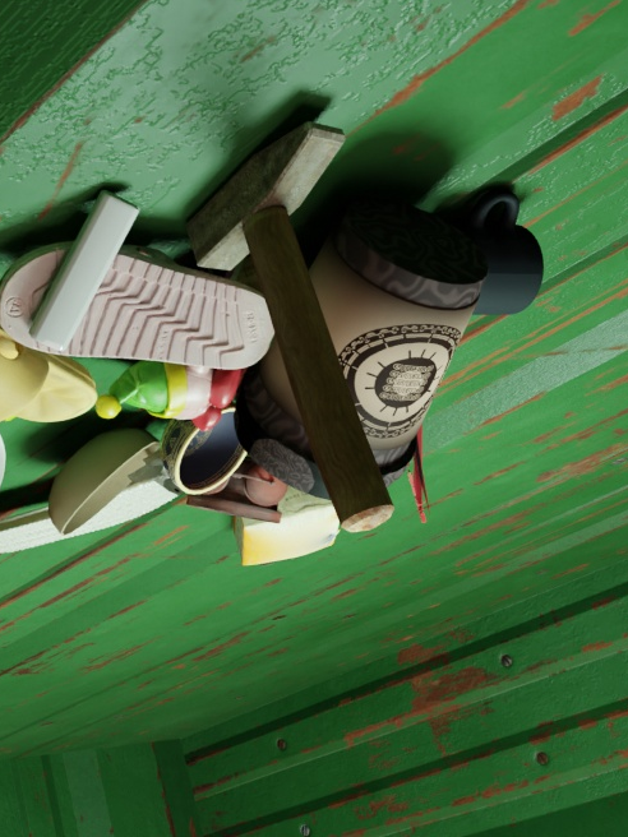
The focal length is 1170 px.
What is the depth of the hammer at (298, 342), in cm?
85.7
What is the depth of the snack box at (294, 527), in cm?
168.3
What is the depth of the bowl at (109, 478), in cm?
131.2
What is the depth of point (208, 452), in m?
1.276
